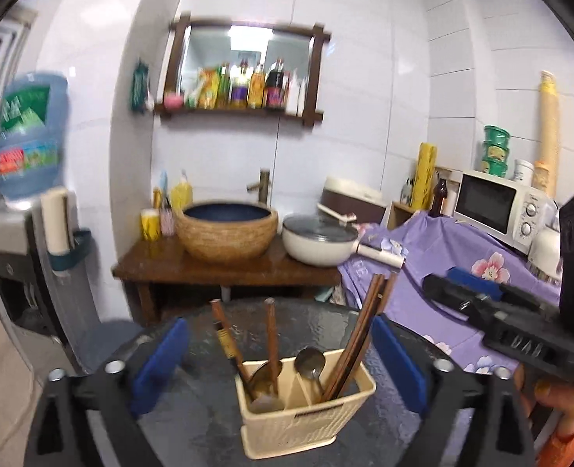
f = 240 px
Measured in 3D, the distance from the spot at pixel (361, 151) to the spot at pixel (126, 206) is 112 cm.
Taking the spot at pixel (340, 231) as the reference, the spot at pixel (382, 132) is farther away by 30 cm.
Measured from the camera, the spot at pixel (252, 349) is 44 cm away.
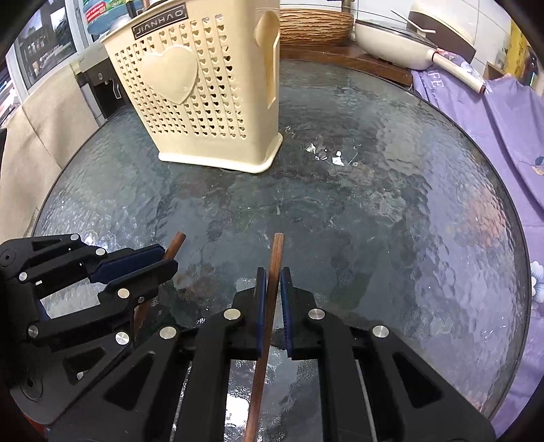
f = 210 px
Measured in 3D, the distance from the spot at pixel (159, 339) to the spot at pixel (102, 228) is 18 cm.
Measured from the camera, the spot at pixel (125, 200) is 18 cm away.
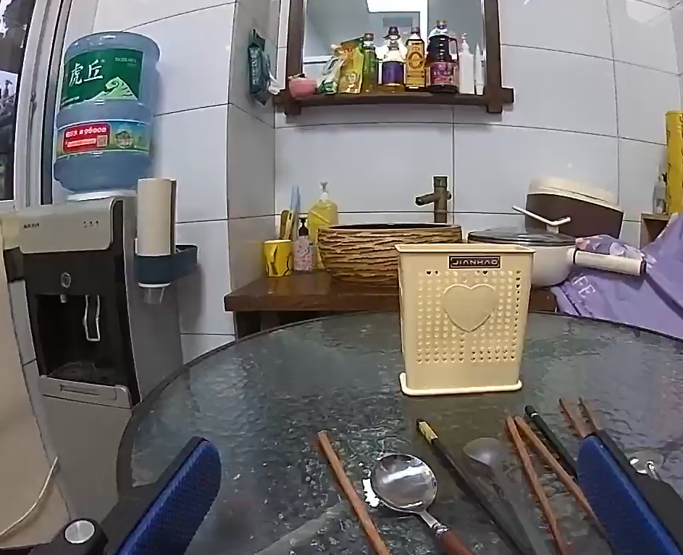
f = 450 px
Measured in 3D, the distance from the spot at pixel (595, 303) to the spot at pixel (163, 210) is 100 cm.
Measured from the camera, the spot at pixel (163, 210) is 91 cm away.
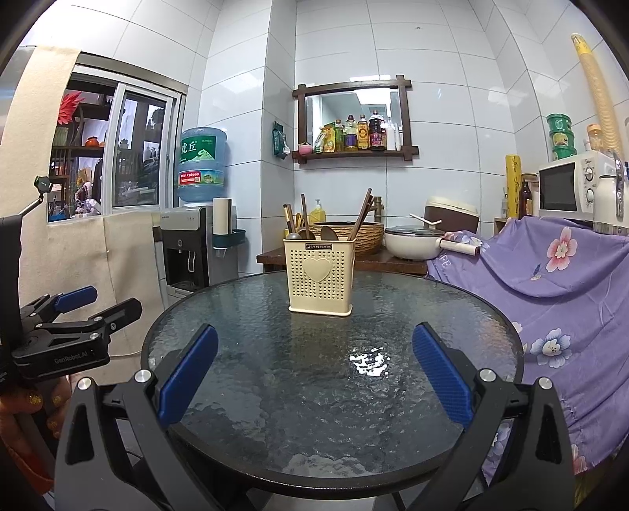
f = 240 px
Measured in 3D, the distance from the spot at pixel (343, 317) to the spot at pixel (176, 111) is 146 cm.
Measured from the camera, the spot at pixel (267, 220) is 127 cm away.
